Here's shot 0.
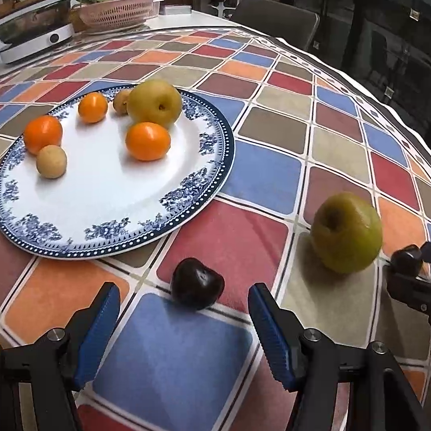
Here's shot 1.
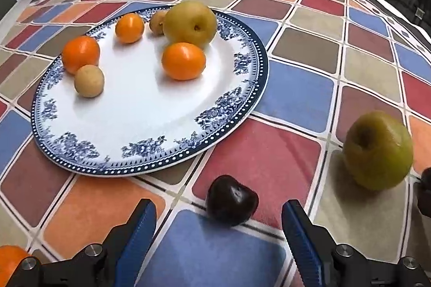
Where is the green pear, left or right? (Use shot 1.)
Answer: right
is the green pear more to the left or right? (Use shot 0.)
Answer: right
